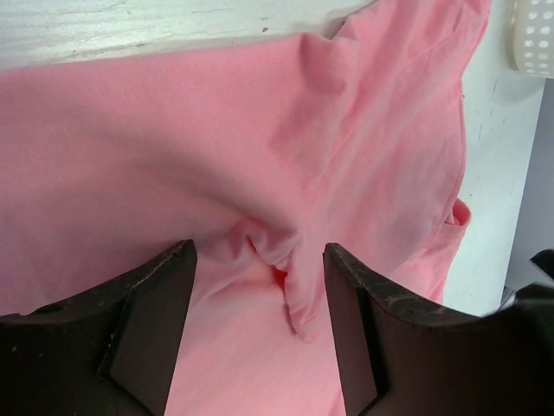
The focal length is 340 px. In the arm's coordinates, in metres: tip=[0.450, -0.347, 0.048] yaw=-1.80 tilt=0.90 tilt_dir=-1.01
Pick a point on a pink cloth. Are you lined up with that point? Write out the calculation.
Pink cloth: at (266, 152)
Spot straight below the gripper: (233, 237)
Gap right in the image ≈ 0.019 m
Gap up in the image ≈ 0.039 m
Image right, in the arm's axes = (cos(yaw), sin(yaw)) = (cos(-1.80), sin(-1.80)) = (-0.227, -0.974)
Image up, in the arm's axes = (-sin(yaw), cos(yaw)) = (0.974, -0.227)
Move = gap right * image right + gap up * image up = 0.019 * (-0.227, -0.974) + 0.039 * (0.974, -0.227) = (0.034, -0.027) m
New position = tip + move = (0.450, -0.347) + (0.034, -0.027) = (0.484, -0.374) m
Distance to move = sqrt(0.034^2 + (-0.027)^2) = 0.043 m
Lined up (within 0.02 m)? 0.043 >= 0.02, so no
